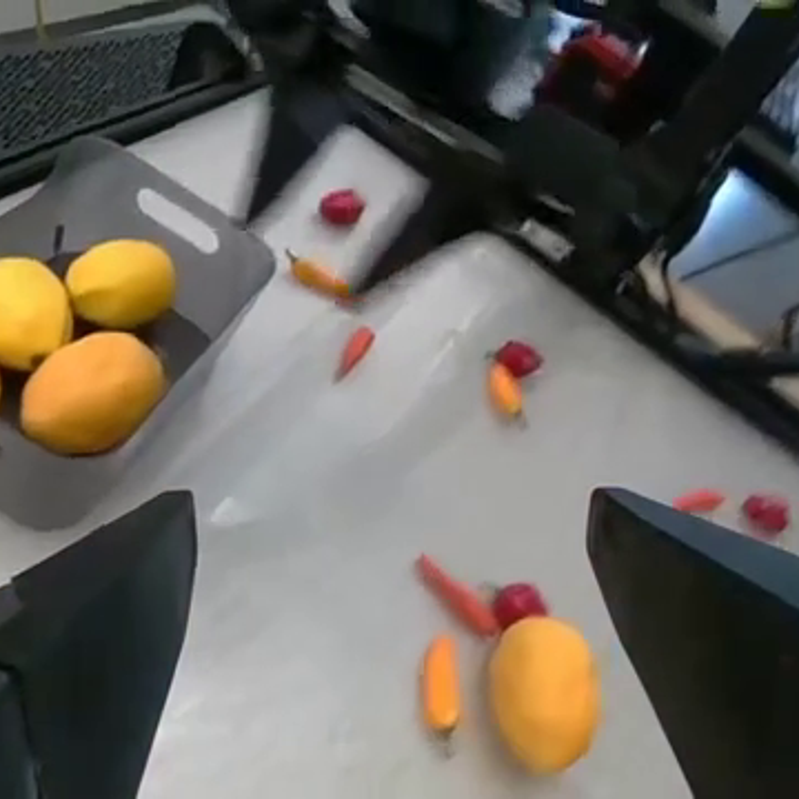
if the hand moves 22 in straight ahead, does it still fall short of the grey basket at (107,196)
no
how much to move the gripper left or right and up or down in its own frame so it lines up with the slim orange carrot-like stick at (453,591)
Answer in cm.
It's 6.4 cm to the right and 18.7 cm down.
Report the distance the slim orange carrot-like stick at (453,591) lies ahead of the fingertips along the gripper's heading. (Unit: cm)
The slim orange carrot-like stick at (453,591): 25.9 cm.
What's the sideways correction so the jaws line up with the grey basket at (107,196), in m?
It comes to 0.142 m to the left.
